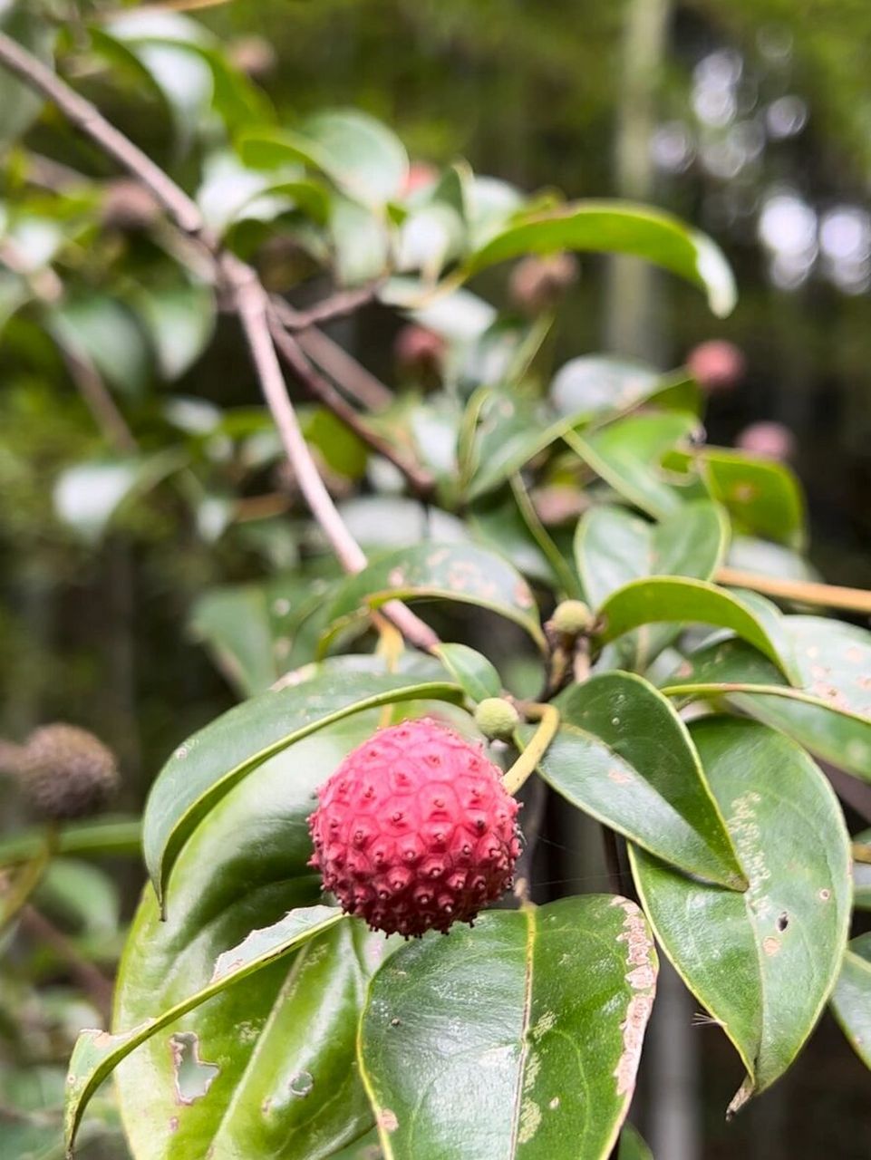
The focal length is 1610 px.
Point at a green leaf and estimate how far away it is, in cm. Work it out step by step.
Position in the image: (779, 905)
Edges: (759, 724), (759, 1089)
Apparent size = 1089 - 724 = 365 px
Physical size ≈ 4.1 cm
Depth = focal length * physical size / apparent size = 1610 * 4.1 / 365 = 18.1 cm
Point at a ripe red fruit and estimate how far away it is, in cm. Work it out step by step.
Position in the image: (415, 831)
Edges: (399, 932), (434, 721)
Apparent size = sqrt((434 - 399)^2 + (932 - 721)^2) = 214 px
Physical size ≈ 2.4 cm
Depth = focal length * physical size / apparent size = 1610 * 2.4 / 214 = 18.1 cm
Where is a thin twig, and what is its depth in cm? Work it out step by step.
Position in the image: (298, 447)
Edges: (225, 256), (423, 649)
Apparent size = sqrt((423 - 225)^2 + (649 - 256)^2) = 440 px
Physical size ≈ 7.3 cm
Depth = focal length * physical size / apparent size = 1610 * 7.3 / 440 = 26.7 cm
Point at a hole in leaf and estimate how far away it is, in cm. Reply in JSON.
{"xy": [190, 1068], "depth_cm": 19.1}
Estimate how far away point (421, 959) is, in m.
0.183
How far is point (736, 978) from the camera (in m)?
0.177
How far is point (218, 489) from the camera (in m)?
0.354
